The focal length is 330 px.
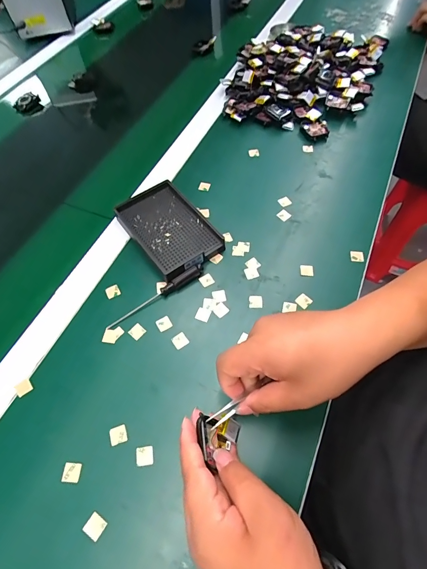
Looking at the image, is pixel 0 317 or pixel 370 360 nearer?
pixel 370 360

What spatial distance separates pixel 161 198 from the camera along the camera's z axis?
458 millimetres

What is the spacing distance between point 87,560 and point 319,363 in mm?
253

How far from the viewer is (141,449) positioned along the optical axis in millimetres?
312

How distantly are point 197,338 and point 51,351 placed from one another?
0.164 metres

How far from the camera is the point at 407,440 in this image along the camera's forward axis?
266mm

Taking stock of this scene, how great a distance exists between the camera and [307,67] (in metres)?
0.564

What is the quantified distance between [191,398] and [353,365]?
0.165 meters

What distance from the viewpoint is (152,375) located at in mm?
349

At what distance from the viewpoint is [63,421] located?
1.077ft

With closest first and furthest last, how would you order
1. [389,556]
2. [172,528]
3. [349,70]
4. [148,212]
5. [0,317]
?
[389,556] < [172,528] < [148,212] < [349,70] < [0,317]

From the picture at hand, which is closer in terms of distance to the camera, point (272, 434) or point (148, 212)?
point (272, 434)

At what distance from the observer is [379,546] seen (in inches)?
10.04

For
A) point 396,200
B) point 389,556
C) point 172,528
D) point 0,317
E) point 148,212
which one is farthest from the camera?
point 396,200

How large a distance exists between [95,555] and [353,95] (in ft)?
2.281

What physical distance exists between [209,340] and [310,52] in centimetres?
57.0

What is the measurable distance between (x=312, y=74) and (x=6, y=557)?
0.745 meters

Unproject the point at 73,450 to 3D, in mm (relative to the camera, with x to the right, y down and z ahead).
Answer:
(-135, 160, 315)

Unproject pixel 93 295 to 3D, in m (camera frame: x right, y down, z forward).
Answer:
(-0.147, 0.014, 0.400)

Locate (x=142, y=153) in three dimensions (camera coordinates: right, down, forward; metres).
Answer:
(-0.291, -0.541, 1.345)

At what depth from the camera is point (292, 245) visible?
424 millimetres

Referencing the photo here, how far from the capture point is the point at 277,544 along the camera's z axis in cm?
21.3
